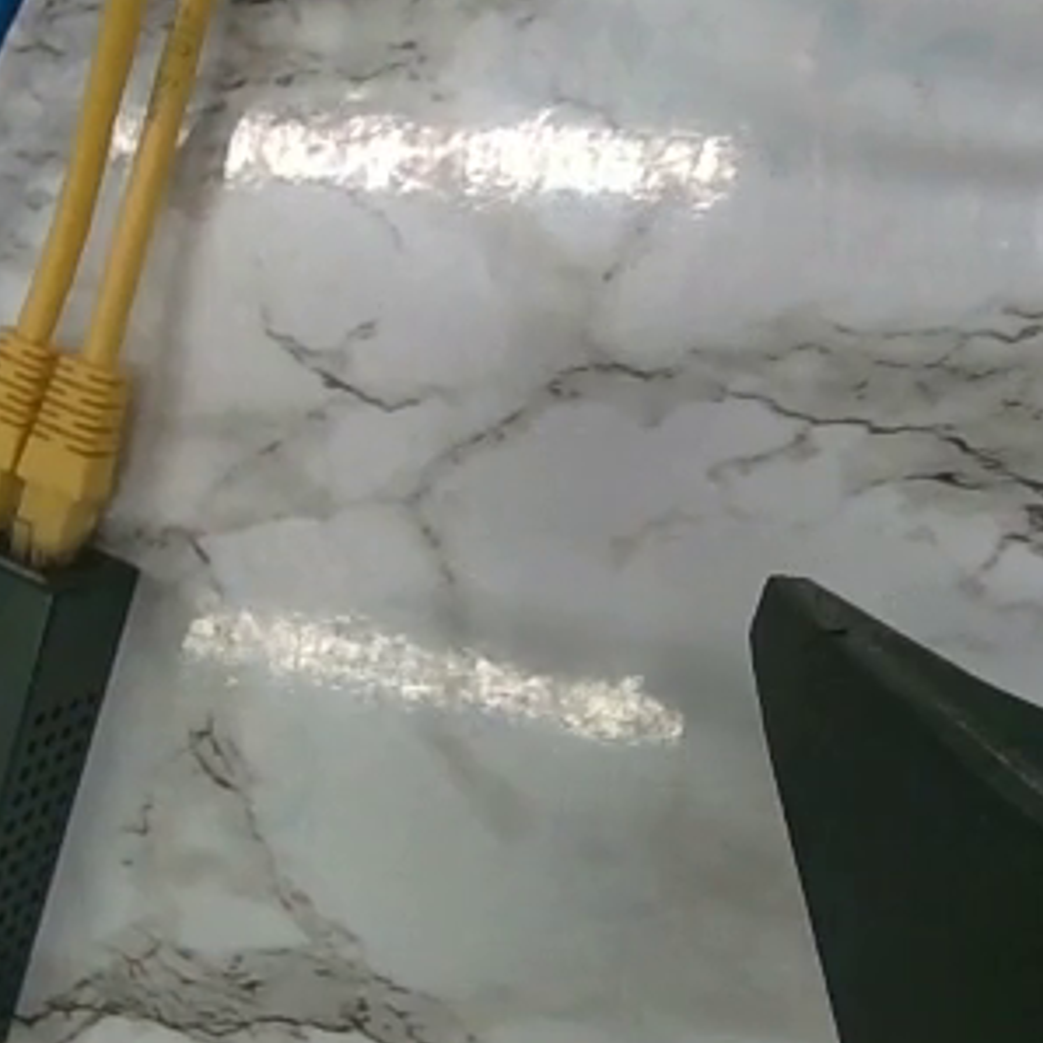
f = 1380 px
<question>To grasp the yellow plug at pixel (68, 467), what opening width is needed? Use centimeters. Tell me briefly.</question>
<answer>For the yellow plug at pixel (68, 467), the width is 1.5 cm.</answer>
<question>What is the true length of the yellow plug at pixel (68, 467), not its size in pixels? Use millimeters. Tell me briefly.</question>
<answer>At its longest, the yellow plug at pixel (68, 467) measures roughly 35 mm.</answer>
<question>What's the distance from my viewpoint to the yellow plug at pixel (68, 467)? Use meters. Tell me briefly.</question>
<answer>The depth of the yellow plug at pixel (68, 467) is 0.222 m.</answer>
